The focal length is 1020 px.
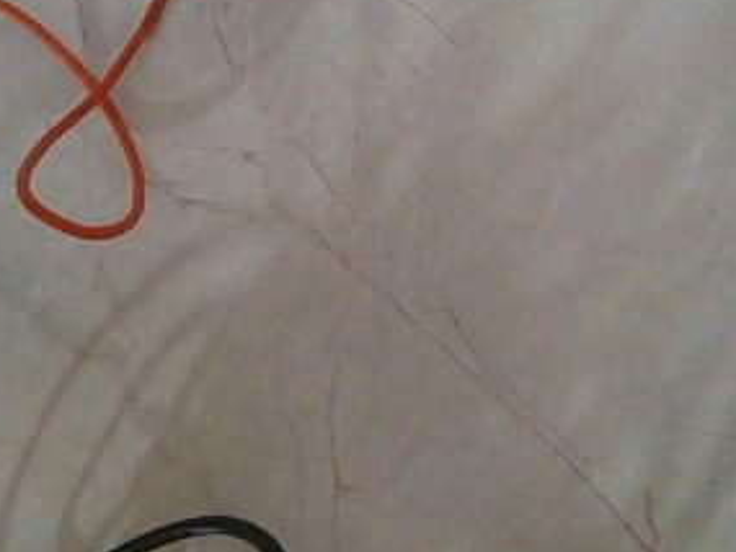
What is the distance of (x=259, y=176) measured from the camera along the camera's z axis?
14.7 cm

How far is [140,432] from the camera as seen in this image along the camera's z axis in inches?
5.77

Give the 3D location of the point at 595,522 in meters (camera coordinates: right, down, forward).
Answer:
(0.027, 0.029, 0.124)

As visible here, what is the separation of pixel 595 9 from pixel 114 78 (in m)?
0.07

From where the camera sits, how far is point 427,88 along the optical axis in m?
0.14

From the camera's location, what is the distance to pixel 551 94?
0.14 meters

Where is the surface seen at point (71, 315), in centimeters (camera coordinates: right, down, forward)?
(-4.6, 0.6, 15.4)

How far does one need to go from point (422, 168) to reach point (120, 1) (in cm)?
6.1

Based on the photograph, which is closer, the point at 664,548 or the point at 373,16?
the point at 664,548

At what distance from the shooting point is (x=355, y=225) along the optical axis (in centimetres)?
14.1

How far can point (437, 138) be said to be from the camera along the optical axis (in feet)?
0.46

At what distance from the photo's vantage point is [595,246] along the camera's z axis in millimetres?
130

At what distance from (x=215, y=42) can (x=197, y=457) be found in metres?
0.06

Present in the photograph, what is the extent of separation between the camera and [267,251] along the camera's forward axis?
14.5 centimetres

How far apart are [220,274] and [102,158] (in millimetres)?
30

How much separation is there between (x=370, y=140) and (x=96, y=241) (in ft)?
0.15

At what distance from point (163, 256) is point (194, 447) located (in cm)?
2.9

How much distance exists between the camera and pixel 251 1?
15.3 cm

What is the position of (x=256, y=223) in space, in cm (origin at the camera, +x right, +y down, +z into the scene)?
(-1.6, -0.8, 14.6)

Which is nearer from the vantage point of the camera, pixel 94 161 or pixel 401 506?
pixel 401 506
